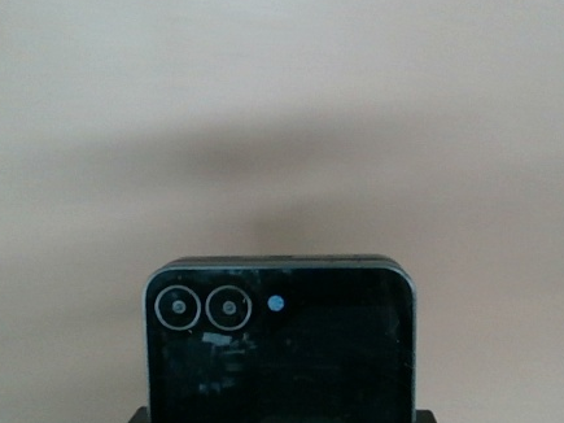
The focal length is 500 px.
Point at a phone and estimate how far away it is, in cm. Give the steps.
Location: (282, 354)
Edges: (149, 399), (412, 399)
Size in pixels = 412 - 149 = 263 px
Actual size ~ 7.0 cm
Depth = focal length * actual size / size in pixels = 500 * 7.0 / 263 = 13.3 cm
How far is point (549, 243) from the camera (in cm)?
32.9
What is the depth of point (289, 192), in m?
0.293
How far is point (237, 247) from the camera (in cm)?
29.8
